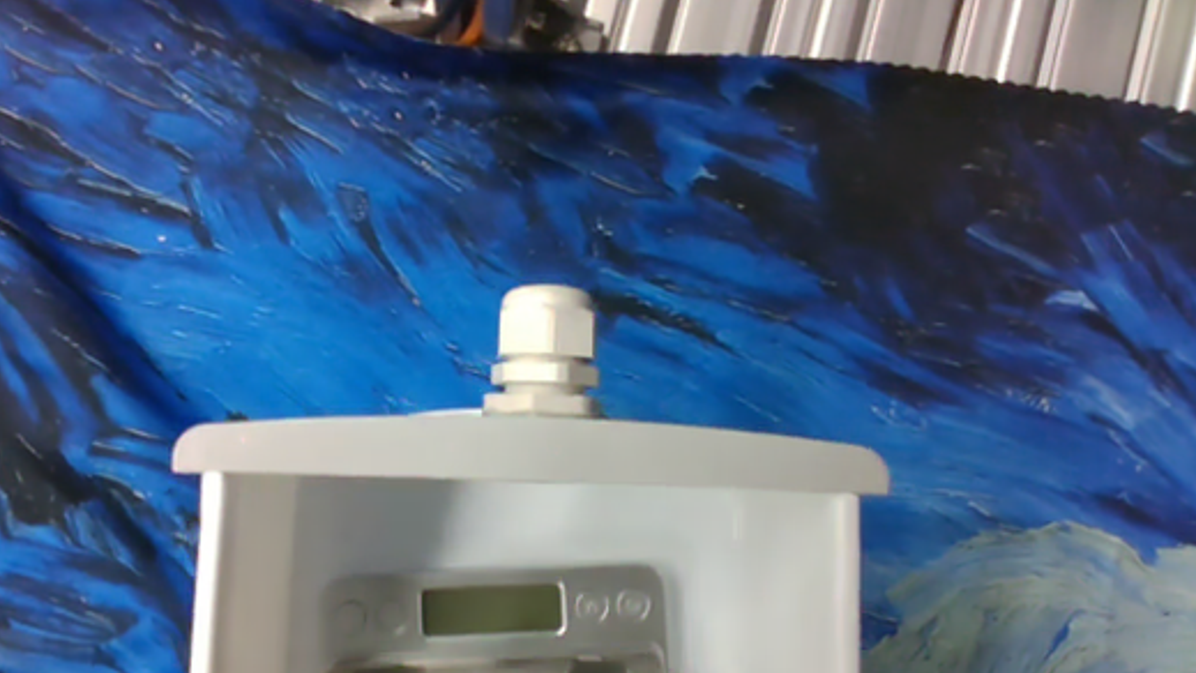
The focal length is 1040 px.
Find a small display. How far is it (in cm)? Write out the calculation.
Position in the image: (482, 609)
Endpoints: (422, 612), (560, 607)
Span in the image = sqrt((560 - 422)^2 + (612 - 607)^2) = 138 px
Physical span ≈ 4.1 cm
Distance from the camera = focal length * physical span / span in the image = 1040 * 4.1 / 138 = 30.9 cm
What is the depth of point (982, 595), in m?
0.432
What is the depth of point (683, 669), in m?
0.317
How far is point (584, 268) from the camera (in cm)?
43.5
